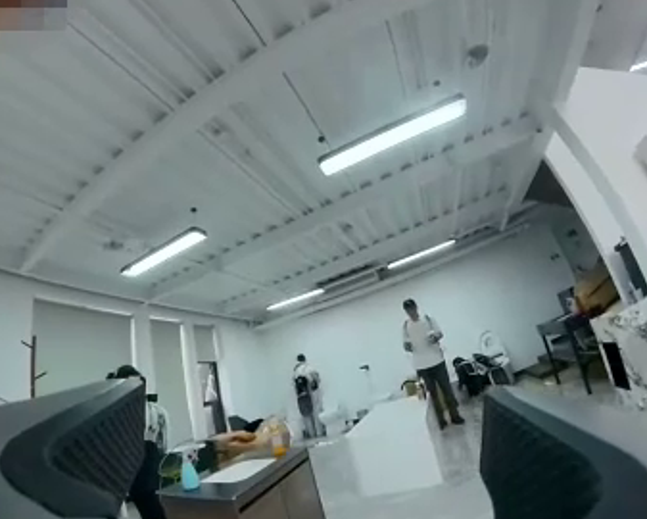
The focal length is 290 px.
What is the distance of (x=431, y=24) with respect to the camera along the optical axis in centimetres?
147.9

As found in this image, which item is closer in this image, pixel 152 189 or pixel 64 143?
pixel 64 143

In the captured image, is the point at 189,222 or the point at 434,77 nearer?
the point at 434,77

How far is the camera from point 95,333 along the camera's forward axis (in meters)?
3.159

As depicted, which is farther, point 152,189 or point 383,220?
point 383,220

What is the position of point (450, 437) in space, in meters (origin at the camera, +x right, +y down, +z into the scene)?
(1.494, 2.088, 2.989)

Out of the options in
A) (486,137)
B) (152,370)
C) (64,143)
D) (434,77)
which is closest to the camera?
(64,143)

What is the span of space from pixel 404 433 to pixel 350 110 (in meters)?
2.635

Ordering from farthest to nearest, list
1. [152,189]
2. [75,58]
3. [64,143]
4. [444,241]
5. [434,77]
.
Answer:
[444,241] → [152,189] → [434,77] → [64,143] → [75,58]

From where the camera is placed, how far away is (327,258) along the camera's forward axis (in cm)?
478.3

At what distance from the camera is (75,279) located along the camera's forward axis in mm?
2858

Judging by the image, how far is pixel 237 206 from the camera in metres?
2.789

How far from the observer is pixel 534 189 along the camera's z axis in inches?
147.96

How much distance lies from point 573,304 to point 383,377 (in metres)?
3.362

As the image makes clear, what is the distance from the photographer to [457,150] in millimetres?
2799

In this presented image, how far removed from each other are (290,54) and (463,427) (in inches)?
161.90

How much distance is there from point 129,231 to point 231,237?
3.717 feet

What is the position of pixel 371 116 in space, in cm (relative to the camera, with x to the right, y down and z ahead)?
(39.0, -113.6, 214.3)

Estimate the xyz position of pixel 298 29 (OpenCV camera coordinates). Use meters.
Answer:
(-0.129, -1.281, 1.348)

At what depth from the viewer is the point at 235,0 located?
1.122 m

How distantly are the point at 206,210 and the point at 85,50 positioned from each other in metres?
1.759

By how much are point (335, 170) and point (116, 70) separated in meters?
1.611

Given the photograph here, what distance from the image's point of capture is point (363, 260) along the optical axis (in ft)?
15.771
